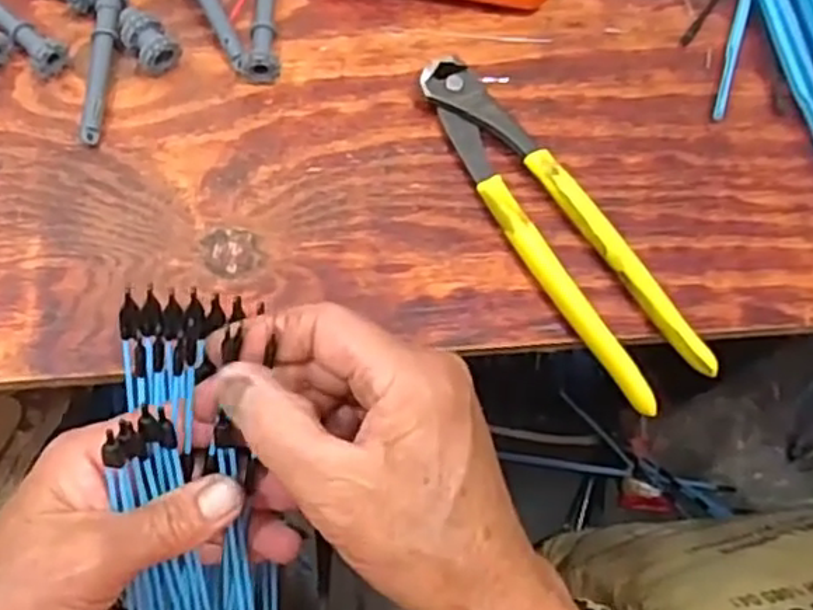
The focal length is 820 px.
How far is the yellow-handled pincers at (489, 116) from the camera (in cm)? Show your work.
Opposite edges: (456, 58), (699, 373)
Actual size ~ 20.0 cm
Size in the image = sqrt((699 - 456)**2 + (373 - 58)**2) = 398 px
Depth = focal length * actual size / size in the image = 820 * 20.0 / 398 = 41.2 cm
